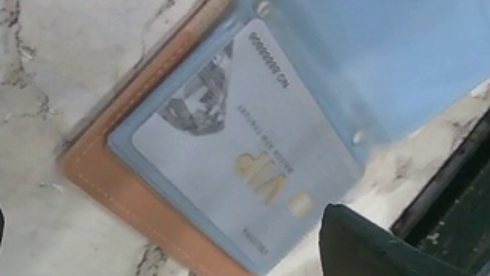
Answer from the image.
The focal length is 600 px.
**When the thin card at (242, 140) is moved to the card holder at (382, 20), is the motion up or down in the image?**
Up

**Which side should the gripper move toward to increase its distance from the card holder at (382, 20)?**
Left

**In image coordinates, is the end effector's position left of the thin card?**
Yes

